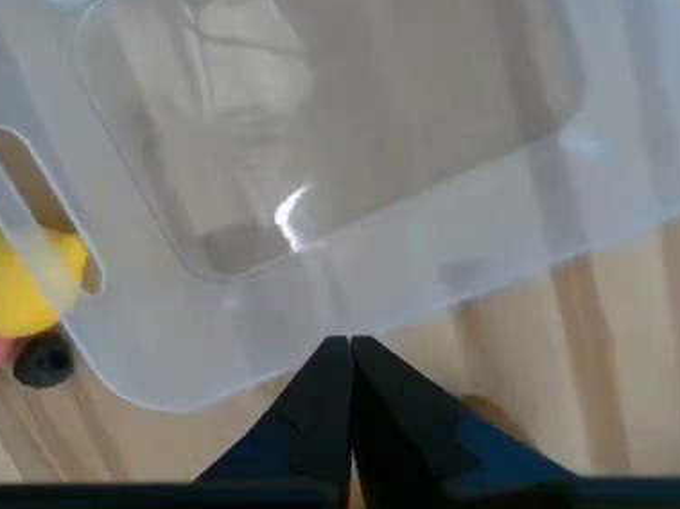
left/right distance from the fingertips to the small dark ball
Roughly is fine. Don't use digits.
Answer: left: twelve centimetres
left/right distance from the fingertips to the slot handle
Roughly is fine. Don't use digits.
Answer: left: twelve centimetres
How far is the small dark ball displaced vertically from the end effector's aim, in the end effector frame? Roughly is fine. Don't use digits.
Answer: down: seven centimetres
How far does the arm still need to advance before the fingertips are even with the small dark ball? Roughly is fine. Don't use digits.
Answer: twelve centimetres
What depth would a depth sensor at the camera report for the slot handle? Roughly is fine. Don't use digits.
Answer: twenty-four centimetres
